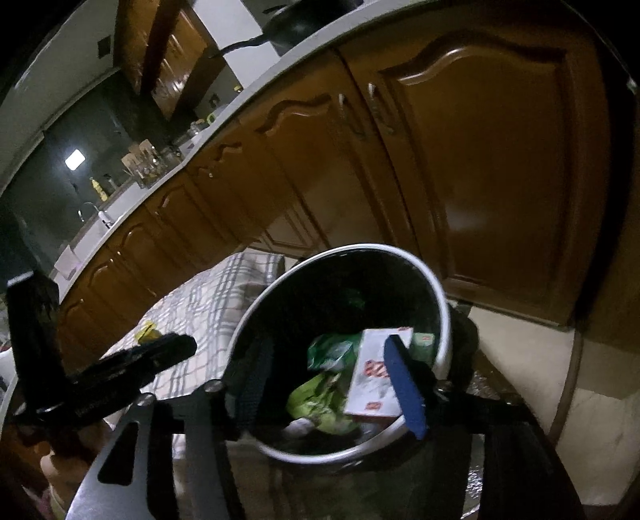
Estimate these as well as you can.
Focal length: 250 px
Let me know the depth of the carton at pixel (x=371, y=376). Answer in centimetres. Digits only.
19.1

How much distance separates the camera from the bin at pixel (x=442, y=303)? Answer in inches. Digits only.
6.0

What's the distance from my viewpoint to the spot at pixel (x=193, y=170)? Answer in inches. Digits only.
48.3

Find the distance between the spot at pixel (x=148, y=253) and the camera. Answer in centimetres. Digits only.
125.9

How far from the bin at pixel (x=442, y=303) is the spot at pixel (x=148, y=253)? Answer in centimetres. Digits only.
163.4

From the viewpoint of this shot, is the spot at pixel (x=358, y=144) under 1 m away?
yes

